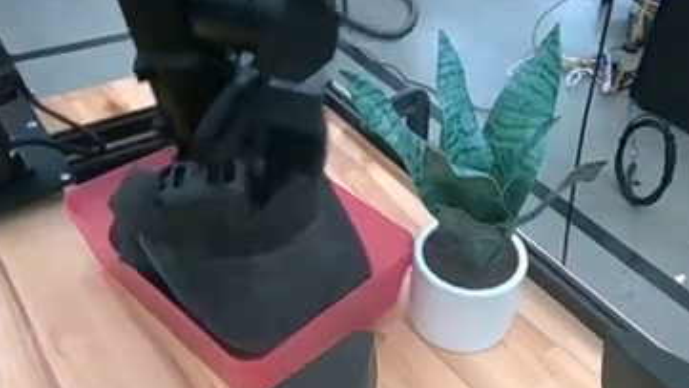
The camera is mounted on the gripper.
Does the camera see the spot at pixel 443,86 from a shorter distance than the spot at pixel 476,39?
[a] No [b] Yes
b
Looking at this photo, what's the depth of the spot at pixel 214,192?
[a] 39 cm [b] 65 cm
a
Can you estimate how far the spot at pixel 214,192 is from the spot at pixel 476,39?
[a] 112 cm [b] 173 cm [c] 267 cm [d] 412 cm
c
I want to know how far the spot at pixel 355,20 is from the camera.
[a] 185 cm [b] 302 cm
b
